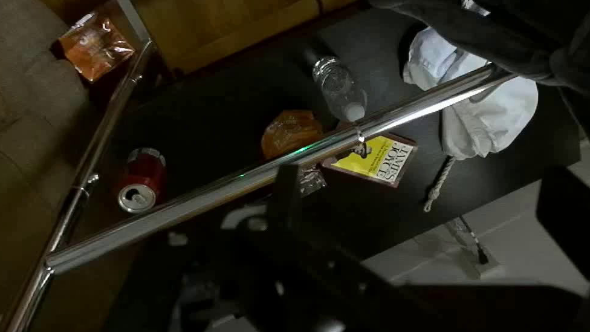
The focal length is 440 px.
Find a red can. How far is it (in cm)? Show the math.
Location: (143, 179)
Edges: (124, 174), (164, 189)
Size in pixels = sqrt((164 - 124)^2 + (189 - 174)^2) = 43 px
True size ≈ 6.5 cm
Distance = focal length * true size / size in pixels = 440 * 6.5 / 43 = 66.5 cm
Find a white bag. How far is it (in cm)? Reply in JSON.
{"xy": [488, 118], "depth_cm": 85.4}
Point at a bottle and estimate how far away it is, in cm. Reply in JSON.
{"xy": [340, 88], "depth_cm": 71.5}
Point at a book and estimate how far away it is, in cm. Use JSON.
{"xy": [376, 157], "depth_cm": 90.3}
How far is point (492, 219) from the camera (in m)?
1.501
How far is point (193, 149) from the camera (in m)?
0.813
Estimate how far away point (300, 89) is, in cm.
81.5
